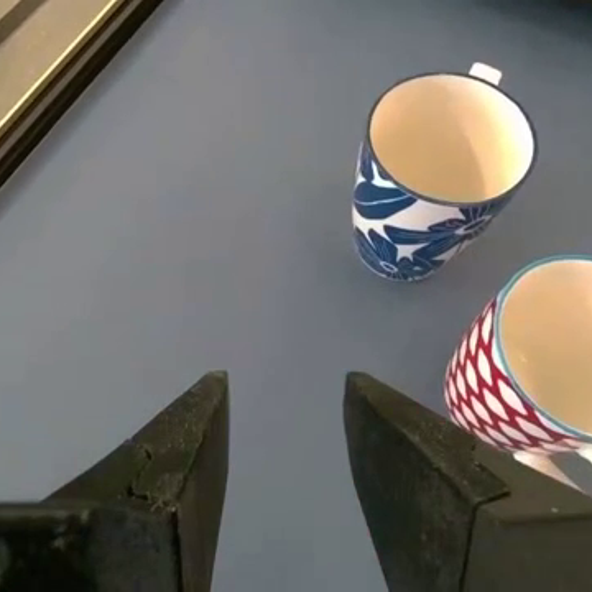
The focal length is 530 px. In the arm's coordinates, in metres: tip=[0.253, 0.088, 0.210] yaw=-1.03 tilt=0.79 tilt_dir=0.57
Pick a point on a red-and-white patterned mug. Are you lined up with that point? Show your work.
Red-and-white patterned mug: pixel (573, 379)
Where the gripper would land if lowered straight down: (272, 495)
Offset right in the image ~ 0.162 m
Offset up in the image ~ 0.053 m
Image right, in the arm's axes = (cos(yaw), sin(yaw)) = (cos(-1.03), sin(-1.03)) = (0.515, -0.857)
Image up, in the arm's axes = (-sin(yaw), cos(yaw)) = (0.857, 0.515)
Move = offset right * image right + offset up * image up = 0.162 * (0.515, -0.857) + 0.053 * (0.857, 0.515) = (0.129, -0.112) m
New position = tip + move = (0.253, 0.088) + (0.129, -0.112) = (0.382, -0.024) m
Length of the move = sqrt(0.129**2 + (-0.112)**2) = 0.171 m
Lined up (within 0.02 m)? 0.171 >= 0.02, so no
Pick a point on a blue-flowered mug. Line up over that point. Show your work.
Blue-flowered mug: pixel (444, 165)
Where the gripper would land if lowered straight down: (272, 495)
Offset right in the image ~ 0.101 m
Offset up in the image ~ 0.169 m
Image right, in the arm's axes = (cos(yaw), sin(yaw)) = (cos(-1.03), sin(-1.03)) = (0.515, -0.857)
Image up, in the arm's axes = (-sin(yaw), cos(yaw)) = (0.857, 0.515)
Move = offset right * image right + offset up * image up = 0.101 * (0.515, -0.857) + 0.169 * (0.857, 0.515) = (0.197, 0.000) m
New position = tip + move = (0.253, 0.088) + (0.197, 0.000) = (0.450, 0.088) m
Length of the move = sqrt(0.197**2 + 0.000**2) = 0.197 m
Lined up before the move (within 0.02 m)? 0.197 >= 0.02, so no
